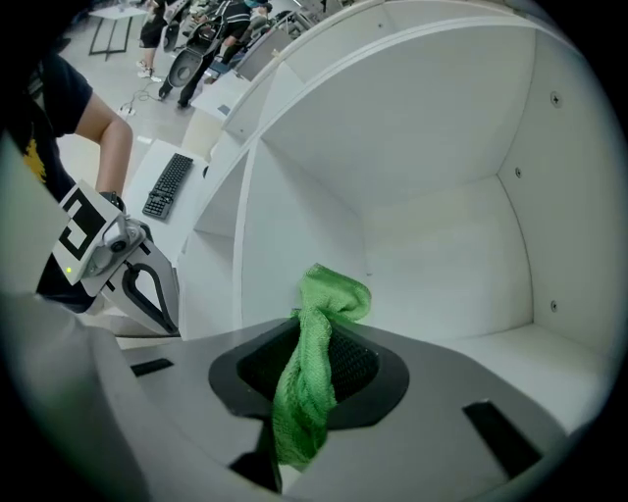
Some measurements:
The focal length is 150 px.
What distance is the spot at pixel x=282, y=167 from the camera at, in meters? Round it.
0.14 m, roughly.
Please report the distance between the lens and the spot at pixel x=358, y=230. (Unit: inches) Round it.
Close to 11 in.
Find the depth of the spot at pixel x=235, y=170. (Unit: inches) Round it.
Looks like 6 in.
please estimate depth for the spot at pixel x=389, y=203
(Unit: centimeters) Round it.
Roughly 25 cm from the viewpoint.
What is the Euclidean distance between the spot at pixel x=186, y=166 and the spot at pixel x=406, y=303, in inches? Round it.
Roughly 47 in in a straight line.
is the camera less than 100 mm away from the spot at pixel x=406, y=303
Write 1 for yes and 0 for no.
0
